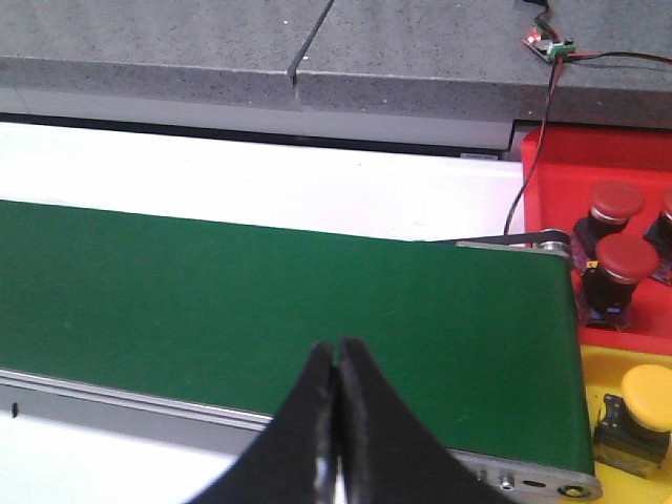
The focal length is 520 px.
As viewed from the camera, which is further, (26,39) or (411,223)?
(26,39)

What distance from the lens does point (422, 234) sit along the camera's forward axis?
1.582 feet

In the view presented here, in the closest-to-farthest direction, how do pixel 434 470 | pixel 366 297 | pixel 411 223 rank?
pixel 434 470 < pixel 366 297 < pixel 411 223

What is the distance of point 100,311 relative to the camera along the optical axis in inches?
14.20

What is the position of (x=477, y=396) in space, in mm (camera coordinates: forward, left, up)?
(297, -82, -89)

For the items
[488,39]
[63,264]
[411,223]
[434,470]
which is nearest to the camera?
[434,470]

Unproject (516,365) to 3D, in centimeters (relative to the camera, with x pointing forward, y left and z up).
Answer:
(30.7, -10.8, -7.4)

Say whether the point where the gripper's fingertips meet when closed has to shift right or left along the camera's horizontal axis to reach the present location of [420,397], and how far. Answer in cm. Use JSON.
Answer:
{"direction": "right", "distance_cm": 4.8}

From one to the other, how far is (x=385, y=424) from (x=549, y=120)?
0.474 metres

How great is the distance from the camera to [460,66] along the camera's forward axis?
49.5 cm

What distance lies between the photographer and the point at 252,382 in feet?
1.029

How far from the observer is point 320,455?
7.1cm

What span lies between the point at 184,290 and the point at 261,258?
59 millimetres

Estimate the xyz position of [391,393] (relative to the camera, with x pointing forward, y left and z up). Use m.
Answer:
(0.088, -0.010, -0.026)

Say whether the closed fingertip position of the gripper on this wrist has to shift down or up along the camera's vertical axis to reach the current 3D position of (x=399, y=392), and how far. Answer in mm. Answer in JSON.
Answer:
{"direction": "down", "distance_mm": 57}

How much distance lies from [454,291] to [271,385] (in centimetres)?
13.5

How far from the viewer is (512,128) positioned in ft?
1.709

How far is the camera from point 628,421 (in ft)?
0.975

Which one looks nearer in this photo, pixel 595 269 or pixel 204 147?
pixel 595 269

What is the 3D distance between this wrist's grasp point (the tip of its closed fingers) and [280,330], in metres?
0.226

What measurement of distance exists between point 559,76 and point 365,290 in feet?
0.922

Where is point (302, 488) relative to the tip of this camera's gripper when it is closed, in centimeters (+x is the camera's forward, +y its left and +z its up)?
(-5.4, 0.7, 0.2)

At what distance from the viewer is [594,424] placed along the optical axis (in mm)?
341

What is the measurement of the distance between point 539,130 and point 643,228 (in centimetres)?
13.0

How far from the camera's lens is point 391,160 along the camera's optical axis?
55.9cm

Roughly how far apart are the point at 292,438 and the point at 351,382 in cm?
1.9

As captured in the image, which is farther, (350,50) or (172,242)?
(350,50)
